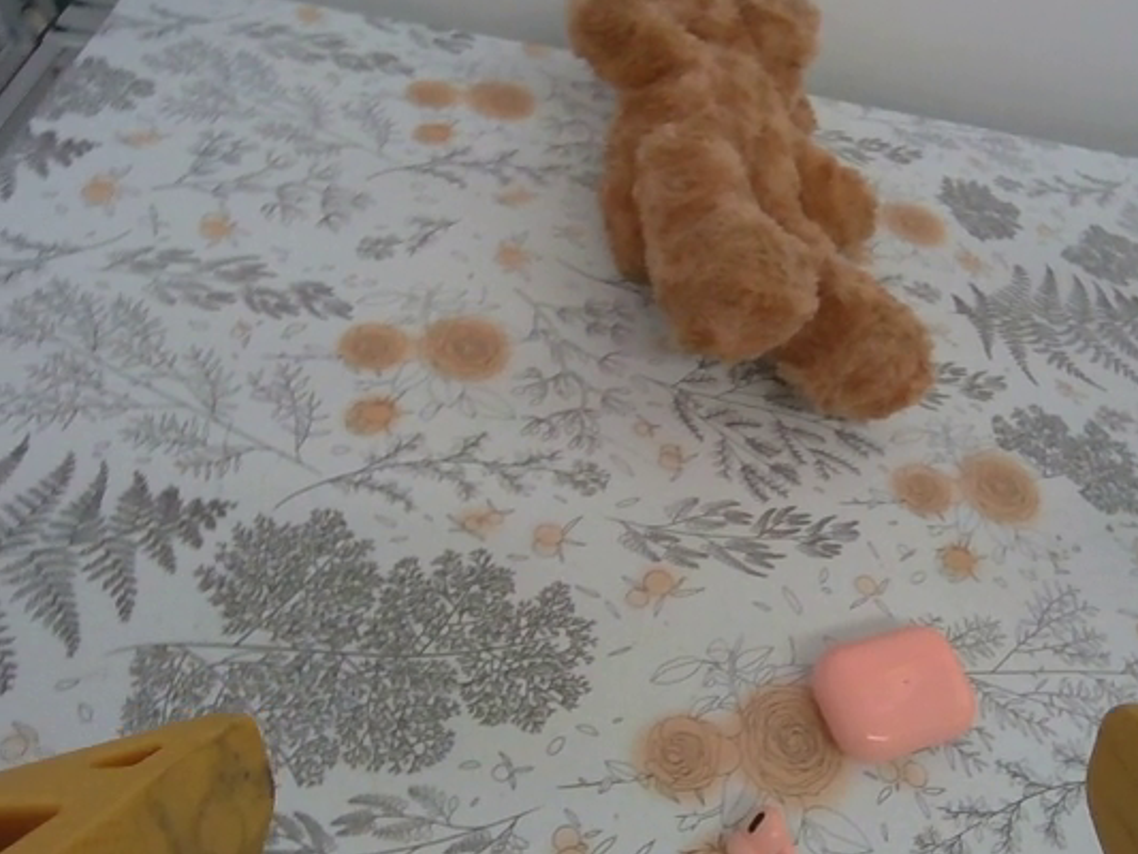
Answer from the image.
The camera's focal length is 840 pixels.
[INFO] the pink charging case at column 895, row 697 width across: 4.2 centimeters
